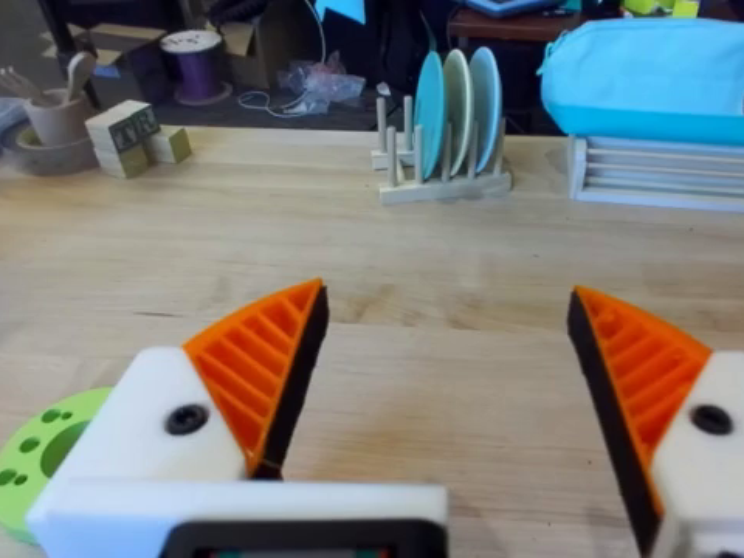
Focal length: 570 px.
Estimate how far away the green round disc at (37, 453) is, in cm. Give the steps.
Physical size ~ 6.9 cm
Edges: (2, 526), (65, 398)
Size in pixels = sqrt((65 - 2)**2 + (526 - 398)**2) = 143 px
Distance = focal length * physical size / size in pixels = 570 * 6.9 / 143 = 27.5 cm
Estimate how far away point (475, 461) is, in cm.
31.1
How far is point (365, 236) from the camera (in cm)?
46.2
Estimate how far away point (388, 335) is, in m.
0.38
